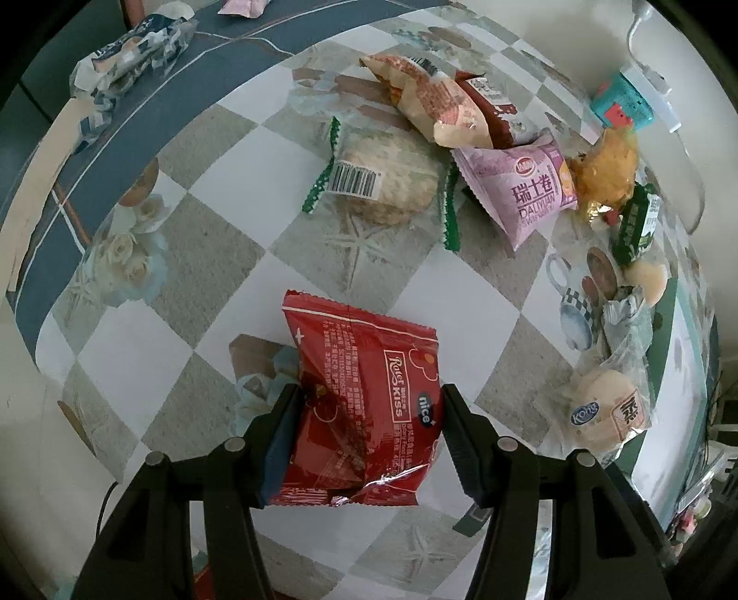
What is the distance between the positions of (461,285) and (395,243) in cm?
4.2

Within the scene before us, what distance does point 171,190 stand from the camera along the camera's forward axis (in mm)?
125

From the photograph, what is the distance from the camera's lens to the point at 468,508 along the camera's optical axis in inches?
5.16

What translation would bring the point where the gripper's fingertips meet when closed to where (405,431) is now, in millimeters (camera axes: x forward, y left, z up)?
(-39, -13, -4)

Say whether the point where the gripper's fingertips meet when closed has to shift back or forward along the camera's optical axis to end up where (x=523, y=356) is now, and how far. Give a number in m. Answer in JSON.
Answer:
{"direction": "forward", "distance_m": 0.019}

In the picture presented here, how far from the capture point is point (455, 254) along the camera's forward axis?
149 millimetres

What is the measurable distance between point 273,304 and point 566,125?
33.6cm

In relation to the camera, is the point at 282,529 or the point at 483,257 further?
the point at 483,257

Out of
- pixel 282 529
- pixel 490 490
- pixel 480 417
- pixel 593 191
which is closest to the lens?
pixel 490 490

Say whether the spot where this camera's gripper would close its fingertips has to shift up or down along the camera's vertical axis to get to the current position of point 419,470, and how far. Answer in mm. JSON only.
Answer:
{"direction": "down", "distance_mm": 21}

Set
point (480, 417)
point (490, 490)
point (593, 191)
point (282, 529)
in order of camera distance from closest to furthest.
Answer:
point (490, 490), point (480, 417), point (282, 529), point (593, 191)

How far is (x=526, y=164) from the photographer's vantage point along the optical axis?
0.12 metres

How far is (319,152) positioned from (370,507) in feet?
0.64

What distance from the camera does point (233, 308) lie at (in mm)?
125

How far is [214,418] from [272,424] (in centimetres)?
5.8

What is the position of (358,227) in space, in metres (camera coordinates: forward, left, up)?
(0.141, 0.005, 0.046)

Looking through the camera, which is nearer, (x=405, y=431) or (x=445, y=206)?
(x=405, y=431)

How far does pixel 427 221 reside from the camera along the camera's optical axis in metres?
0.15

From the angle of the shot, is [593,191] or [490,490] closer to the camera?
[490,490]

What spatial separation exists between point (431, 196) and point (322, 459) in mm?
126

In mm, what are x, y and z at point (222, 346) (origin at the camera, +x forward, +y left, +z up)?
(122, 69, -14)

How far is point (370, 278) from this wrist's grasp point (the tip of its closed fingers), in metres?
0.05

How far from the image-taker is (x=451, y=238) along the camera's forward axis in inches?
5.30

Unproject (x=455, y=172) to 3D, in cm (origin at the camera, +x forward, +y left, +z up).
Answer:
(14.6, -5.1, 8.5)

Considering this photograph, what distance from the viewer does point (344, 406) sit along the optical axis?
90 millimetres

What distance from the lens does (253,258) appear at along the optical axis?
0.425ft

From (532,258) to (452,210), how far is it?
0.07m
